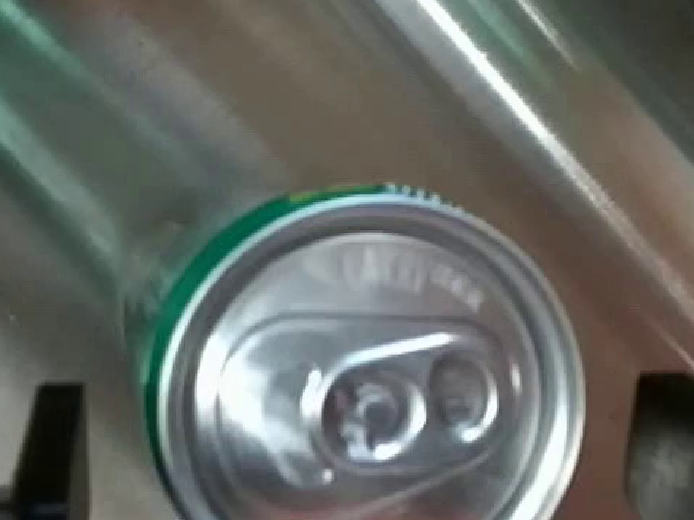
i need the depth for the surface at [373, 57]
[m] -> 0.219
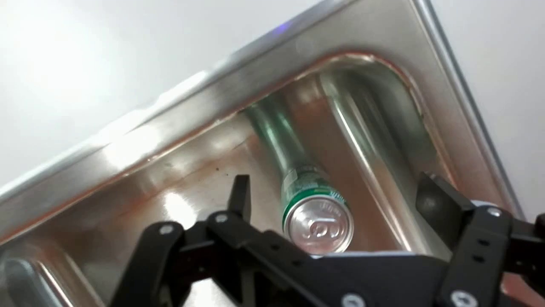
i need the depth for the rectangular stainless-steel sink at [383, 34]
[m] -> 0.211
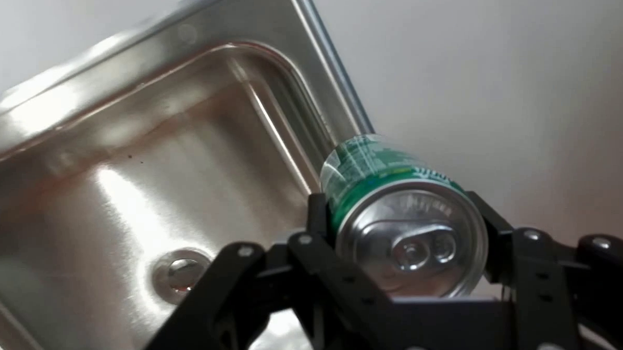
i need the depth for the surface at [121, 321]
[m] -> 0.317
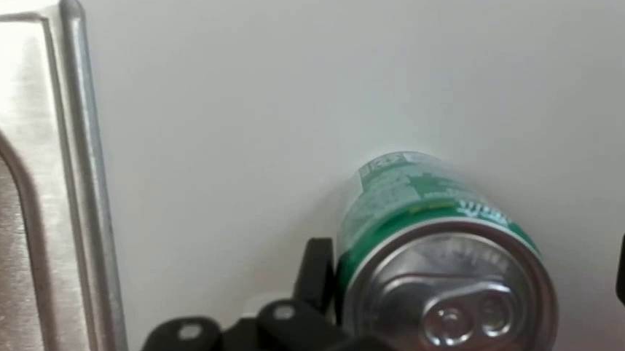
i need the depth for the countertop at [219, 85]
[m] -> 0.226
